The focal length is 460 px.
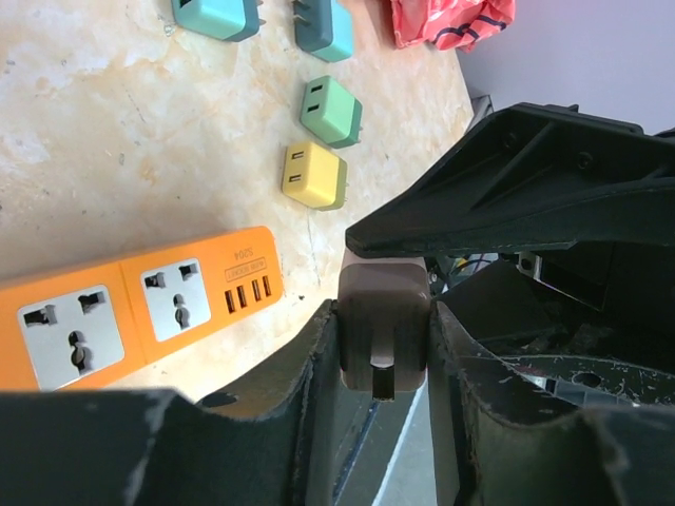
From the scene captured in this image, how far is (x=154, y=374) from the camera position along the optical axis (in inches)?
10.10

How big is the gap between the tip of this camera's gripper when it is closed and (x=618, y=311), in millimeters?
89

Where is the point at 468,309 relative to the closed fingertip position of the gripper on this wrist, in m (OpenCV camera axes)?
(0.036, 0.003, 0.027)

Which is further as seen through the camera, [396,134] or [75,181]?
[396,134]

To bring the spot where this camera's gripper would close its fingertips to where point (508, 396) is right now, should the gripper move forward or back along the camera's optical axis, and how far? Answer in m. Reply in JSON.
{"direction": "back", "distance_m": 0.077}

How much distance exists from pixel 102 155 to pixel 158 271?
0.231 ft

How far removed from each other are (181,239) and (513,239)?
20.2cm

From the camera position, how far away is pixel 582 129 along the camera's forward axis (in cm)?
13.7

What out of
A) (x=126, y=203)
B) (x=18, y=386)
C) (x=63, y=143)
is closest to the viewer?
(x=18, y=386)

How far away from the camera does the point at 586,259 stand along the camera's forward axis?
162 mm

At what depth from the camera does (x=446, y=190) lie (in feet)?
0.50

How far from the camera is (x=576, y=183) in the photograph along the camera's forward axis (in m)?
0.14

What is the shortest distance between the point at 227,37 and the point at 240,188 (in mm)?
95

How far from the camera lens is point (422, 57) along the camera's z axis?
1.796 ft

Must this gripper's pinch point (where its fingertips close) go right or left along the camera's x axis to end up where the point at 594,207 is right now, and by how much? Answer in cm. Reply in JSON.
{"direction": "right", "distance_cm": 5.5}

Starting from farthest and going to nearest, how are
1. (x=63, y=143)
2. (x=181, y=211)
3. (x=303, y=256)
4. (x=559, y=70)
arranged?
(x=559, y=70) > (x=303, y=256) > (x=181, y=211) > (x=63, y=143)

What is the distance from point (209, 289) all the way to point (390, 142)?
0.962 ft

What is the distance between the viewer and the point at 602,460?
30 millimetres

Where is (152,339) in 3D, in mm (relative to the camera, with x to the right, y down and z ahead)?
(-83, 39, 215)

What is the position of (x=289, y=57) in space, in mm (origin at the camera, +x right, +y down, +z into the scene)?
(-36, -151, 356)

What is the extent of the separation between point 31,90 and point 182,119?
77 mm

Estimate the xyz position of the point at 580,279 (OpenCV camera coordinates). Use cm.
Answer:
(9.9, 1.1, 17.6)

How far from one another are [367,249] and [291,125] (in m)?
0.24

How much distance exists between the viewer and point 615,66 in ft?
2.04

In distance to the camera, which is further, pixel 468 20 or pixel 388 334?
pixel 468 20

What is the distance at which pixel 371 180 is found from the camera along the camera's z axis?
17.44 inches

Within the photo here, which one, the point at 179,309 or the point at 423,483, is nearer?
the point at 179,309
